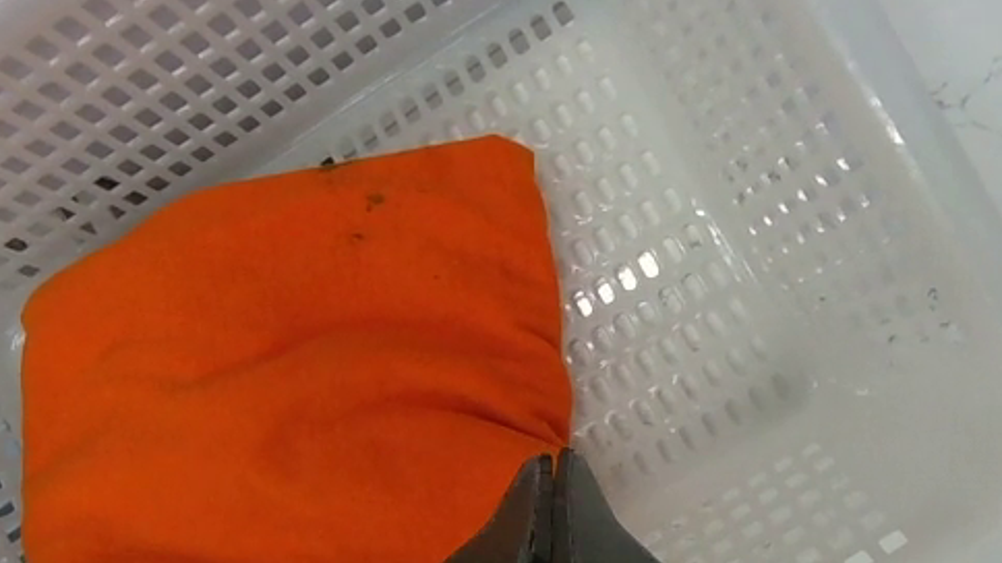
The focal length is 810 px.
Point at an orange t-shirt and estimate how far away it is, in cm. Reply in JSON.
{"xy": [282, 415], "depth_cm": 25.5}
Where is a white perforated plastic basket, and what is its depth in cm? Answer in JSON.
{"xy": [820, 249], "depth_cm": 24.2}
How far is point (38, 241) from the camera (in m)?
0.286
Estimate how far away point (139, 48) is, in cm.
22.4
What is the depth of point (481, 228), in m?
0.269
